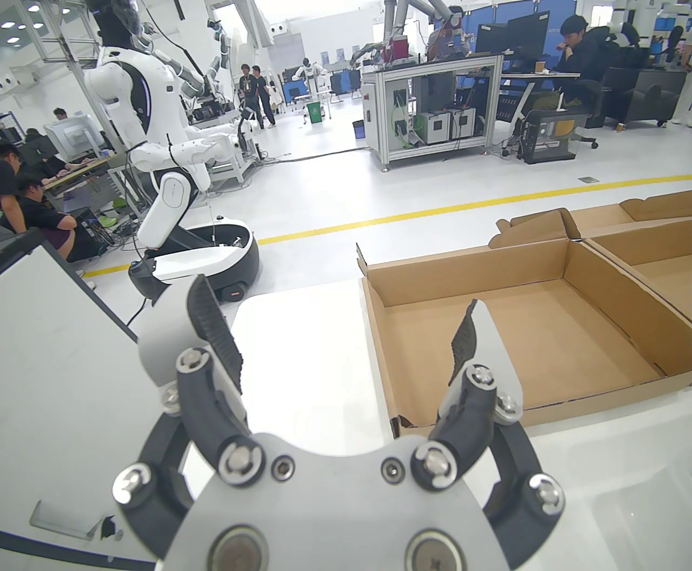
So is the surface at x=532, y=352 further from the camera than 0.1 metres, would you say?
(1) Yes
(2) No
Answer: 1
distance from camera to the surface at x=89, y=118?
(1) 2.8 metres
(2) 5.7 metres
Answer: 1
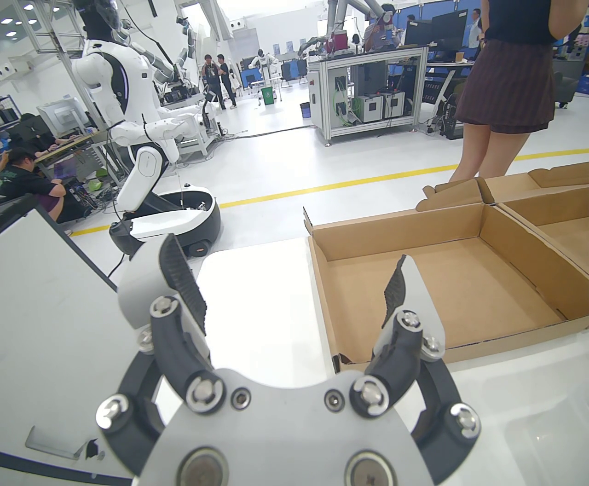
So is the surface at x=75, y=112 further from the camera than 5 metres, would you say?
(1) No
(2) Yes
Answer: 1
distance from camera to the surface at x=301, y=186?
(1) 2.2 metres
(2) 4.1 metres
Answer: 1
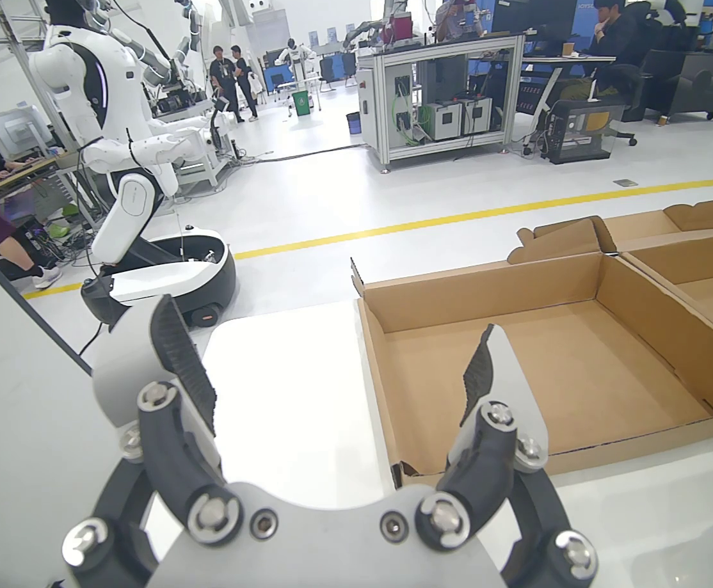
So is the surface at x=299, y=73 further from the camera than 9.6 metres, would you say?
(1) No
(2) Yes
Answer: 1
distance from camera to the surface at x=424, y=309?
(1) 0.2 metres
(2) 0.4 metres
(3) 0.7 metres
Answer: 2
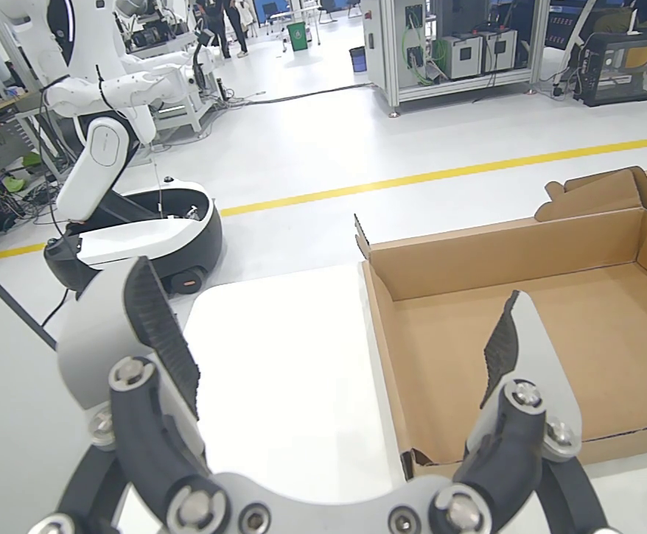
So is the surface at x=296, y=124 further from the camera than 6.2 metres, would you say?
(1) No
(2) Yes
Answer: 1
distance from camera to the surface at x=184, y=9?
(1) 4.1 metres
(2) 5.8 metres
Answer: 1
